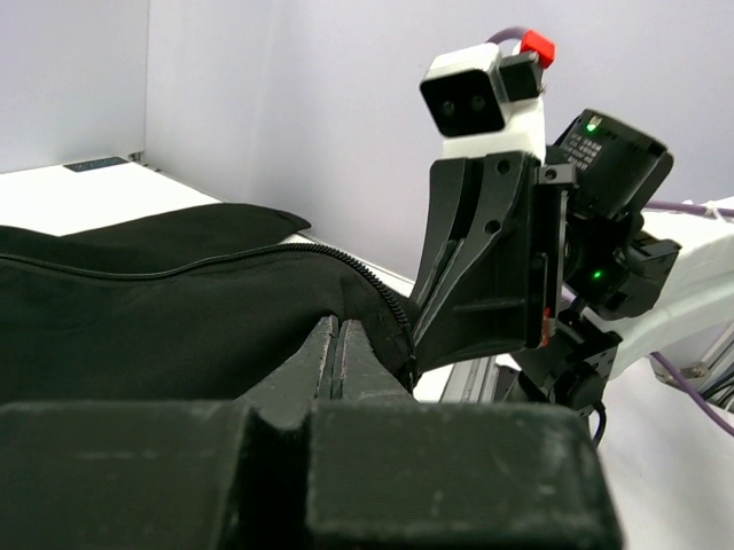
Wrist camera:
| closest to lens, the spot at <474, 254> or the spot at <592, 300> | the spot at <474, 254> |
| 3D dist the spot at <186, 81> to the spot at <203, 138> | 10 cm |
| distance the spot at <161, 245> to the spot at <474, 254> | 47 cm |
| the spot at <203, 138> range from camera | 81 cm |
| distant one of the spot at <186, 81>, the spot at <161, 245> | the spot at <186, 81> |
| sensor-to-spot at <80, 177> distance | 71 cm |
